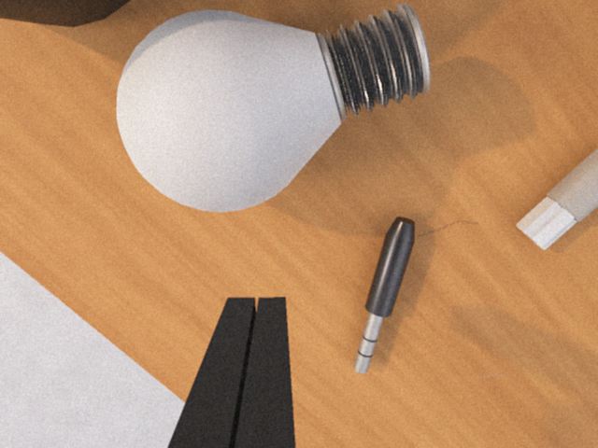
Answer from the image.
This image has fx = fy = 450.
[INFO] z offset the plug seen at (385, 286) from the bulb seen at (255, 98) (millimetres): 62
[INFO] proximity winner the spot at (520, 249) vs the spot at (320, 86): spot at (320, 86)
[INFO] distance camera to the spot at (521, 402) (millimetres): 199
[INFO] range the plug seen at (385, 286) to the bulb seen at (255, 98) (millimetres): 93
